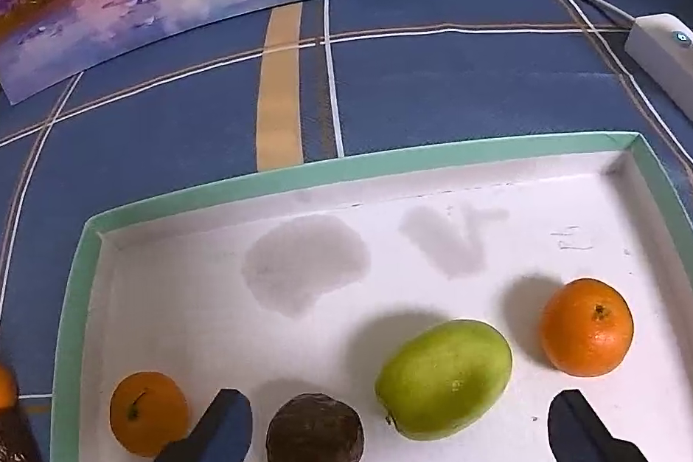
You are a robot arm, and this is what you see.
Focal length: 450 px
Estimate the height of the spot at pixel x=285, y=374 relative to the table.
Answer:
roughly 0 cm
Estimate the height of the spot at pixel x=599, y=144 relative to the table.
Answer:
roughly 2 cm
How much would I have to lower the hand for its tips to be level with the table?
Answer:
roughly 5 cm
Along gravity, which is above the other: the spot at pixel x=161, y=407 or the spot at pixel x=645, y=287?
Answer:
the spot at pixel x=161, y=407
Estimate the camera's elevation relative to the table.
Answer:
roughly 18 cm
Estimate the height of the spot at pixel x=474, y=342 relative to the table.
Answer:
roughly 3 cm
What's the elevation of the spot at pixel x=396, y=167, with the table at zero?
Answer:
roughly 2 cm
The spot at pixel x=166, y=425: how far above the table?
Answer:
roughly 2 cm
